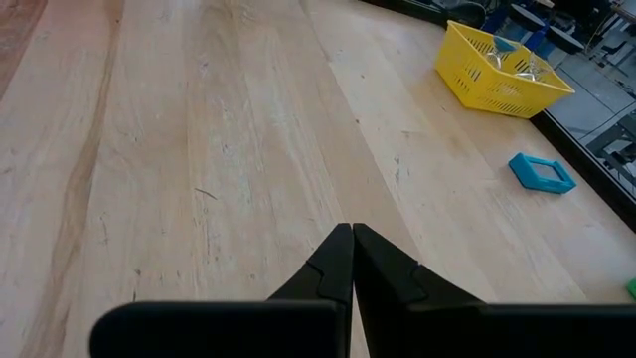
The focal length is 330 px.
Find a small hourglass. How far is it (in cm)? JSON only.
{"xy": [504, 48], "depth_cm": 40.1}
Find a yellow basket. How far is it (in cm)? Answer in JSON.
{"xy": [489, 89], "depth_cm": 36.5}
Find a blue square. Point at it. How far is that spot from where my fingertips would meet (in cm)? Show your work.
Where the fingertips would meet: at (351, 235), depth: about 10.9 cm
Blue square: at (542, 174), depth: about 32.9 cm
Forward = object depth - fingertip depth = 32.9 - 10.9 = 22.0 cm
Right of the fingertips: about 21.7 cm
Down from the fingertips: about -2.4 cm
Total distance = sqrt(forward^2 + right^2 + down^2) = sqrt(22.0^2 + 21.7^2 + (-2.4)^2) = 31.0 cm
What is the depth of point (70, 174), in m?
0.16
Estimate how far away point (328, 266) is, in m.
0.07
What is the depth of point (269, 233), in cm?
18.4
